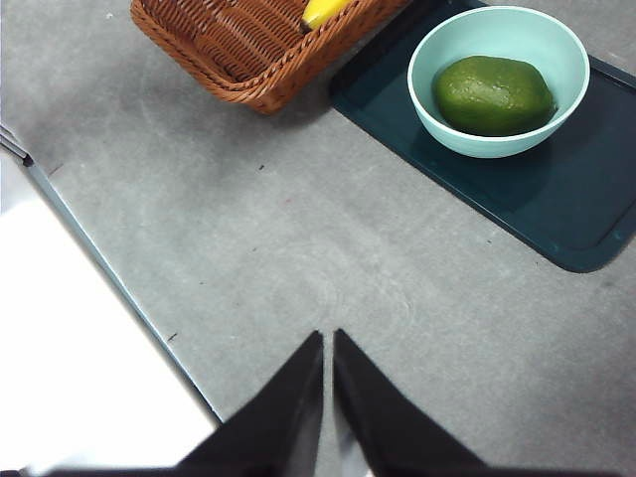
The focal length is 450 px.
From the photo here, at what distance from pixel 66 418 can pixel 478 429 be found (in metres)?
0.294

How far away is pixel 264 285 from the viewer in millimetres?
346

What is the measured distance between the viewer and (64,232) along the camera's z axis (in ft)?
1.325

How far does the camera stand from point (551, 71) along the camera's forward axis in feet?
1.083

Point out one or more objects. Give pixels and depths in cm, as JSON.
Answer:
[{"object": "teal bowl", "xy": [427, 45], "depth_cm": 33.0}, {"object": "dark tray", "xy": [585, 214], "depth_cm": 31.6}]

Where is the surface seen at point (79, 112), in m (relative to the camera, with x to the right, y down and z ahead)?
(-0.251, -0.127, 0.460)

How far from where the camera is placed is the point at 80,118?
457 millimetres

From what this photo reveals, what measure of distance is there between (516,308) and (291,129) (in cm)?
23.5

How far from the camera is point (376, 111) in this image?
0.387m

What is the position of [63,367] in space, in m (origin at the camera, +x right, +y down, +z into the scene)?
(-0.205, 0.102, 0.351)

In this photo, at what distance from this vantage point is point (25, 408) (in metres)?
0.344

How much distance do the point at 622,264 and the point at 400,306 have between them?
0.150 metres

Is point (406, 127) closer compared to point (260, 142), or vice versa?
point (406, 127)

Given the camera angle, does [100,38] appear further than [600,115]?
Yes

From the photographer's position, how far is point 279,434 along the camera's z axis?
0.073 m

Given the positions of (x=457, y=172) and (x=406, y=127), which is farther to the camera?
(x=406, y=127)

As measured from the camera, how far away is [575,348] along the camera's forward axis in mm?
288
